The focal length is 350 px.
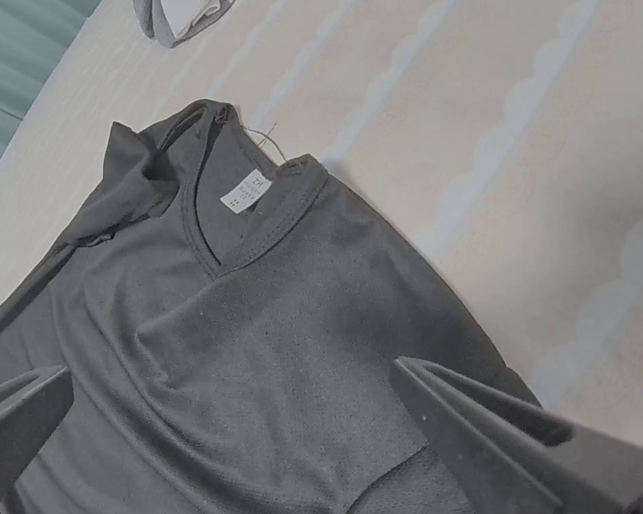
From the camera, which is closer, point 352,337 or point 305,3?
point 352,337

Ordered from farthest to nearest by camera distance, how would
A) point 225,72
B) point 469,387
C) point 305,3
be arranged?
point 225,72, point 305,3, point 469,387

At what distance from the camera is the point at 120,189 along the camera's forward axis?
26.1cm

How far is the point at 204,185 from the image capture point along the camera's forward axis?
249 mm

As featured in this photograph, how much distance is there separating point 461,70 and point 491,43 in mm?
23

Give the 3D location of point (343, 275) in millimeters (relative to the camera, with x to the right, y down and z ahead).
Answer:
(11, 9, 176)

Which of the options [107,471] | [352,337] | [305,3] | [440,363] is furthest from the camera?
[305,3]

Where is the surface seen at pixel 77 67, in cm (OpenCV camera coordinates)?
(-59.6, -47.0, 65.1)

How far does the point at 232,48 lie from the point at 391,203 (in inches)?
8.99

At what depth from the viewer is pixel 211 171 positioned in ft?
0.816

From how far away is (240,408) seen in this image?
7.29 inches

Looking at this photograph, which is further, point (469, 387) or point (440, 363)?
point (440, 363)

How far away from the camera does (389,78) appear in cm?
19.5

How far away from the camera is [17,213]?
1.794ft

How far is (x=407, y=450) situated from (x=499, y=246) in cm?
9.0

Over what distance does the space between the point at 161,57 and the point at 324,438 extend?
43.8cm

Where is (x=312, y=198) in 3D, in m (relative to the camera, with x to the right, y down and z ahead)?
(-0.004, -0.030, 0.184)

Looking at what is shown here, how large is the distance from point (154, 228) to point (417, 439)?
0.766 feet

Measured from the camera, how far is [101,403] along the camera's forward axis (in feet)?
0.768

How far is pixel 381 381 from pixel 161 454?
15.0cm

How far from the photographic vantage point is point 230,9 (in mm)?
309

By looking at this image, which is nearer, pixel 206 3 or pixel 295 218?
pixel 295 218

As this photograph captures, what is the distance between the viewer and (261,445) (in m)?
0.173
